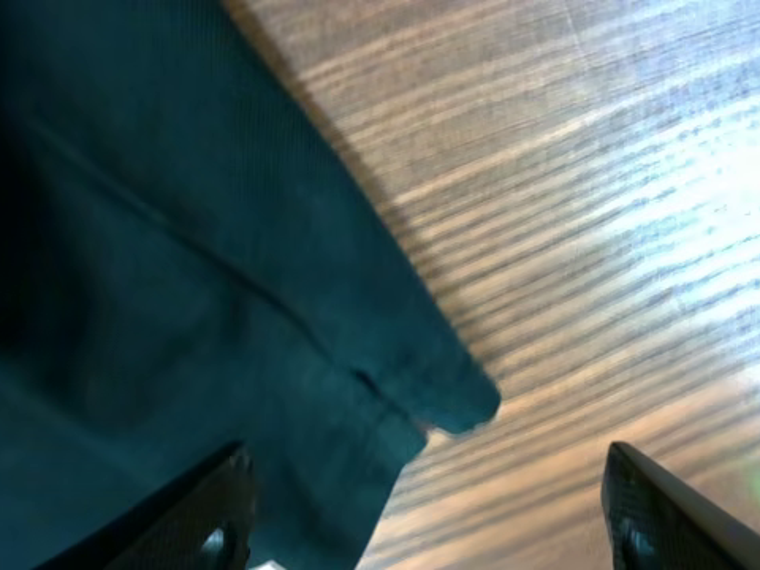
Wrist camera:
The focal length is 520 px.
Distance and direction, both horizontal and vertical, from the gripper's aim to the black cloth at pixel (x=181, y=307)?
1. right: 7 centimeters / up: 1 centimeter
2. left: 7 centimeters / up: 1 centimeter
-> 2.
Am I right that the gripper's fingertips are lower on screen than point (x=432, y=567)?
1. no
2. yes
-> 1.
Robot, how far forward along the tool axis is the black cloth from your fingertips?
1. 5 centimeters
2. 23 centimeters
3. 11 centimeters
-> 1.
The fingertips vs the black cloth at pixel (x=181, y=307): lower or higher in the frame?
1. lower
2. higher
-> 1.
